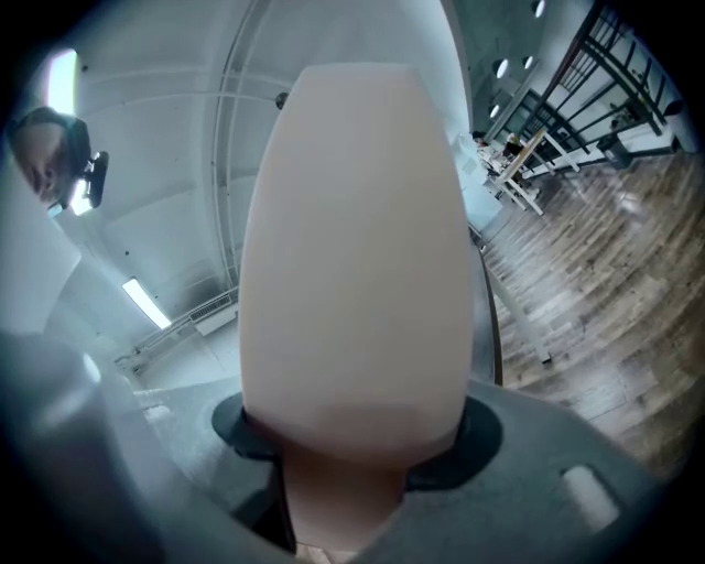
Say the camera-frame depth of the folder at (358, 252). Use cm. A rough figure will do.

8 centimetres

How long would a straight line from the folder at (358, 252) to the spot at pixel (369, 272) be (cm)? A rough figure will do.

1 centimetre

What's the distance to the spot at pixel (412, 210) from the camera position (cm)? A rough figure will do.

8 centimetres

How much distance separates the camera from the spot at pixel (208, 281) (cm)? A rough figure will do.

279 centimetres

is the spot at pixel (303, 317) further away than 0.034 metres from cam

Yes

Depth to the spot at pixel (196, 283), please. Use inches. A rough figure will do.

100 inches

